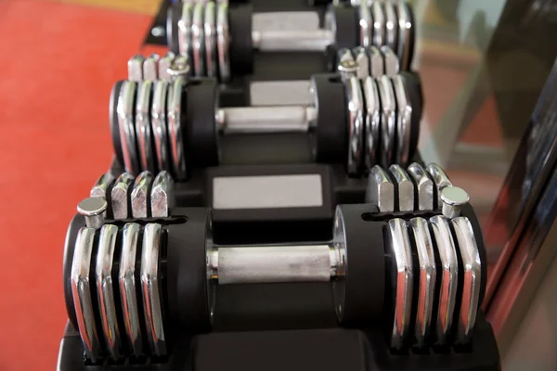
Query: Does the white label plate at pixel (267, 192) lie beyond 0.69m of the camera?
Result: Yes
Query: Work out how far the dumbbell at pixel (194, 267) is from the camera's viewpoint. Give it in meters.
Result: The dumbbell at pixel (194, 267) sits 0.811m from the camera.
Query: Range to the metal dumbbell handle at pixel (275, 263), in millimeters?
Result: Measured from the camera, the metal dumbbell handle at pixel (275, 263) is 850mm away.
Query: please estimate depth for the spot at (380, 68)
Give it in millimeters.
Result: In this image, the depth of the spot at (380, 68) is roughly 1086mm.
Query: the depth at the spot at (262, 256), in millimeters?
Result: The estimated depth of the spot at (262, 256) from the camera is 852mm.
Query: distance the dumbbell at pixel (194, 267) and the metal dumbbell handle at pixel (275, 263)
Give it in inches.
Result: The distance from the dumbbell at pixel (194, 267) to the metal dumbbell handle at pixel (275, 263) is 3.3in.
